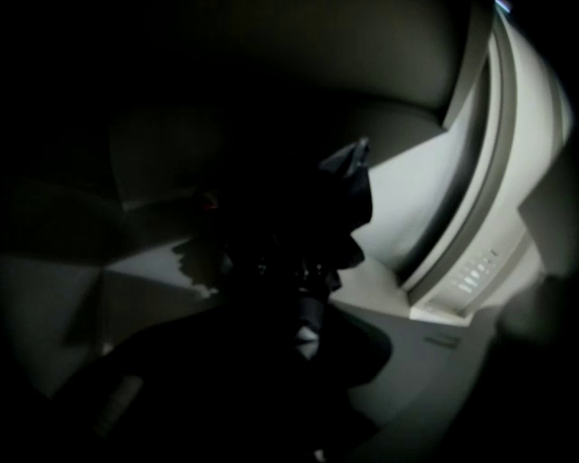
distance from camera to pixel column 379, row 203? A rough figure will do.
about 16 centimetres
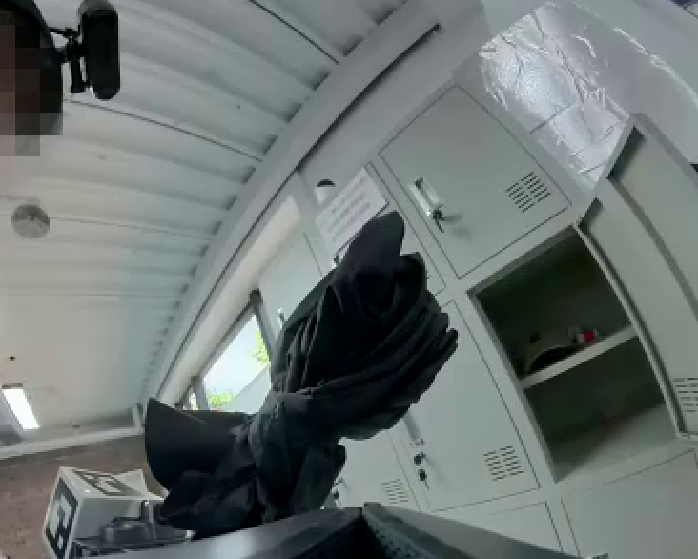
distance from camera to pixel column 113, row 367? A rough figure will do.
about 282 centimetres
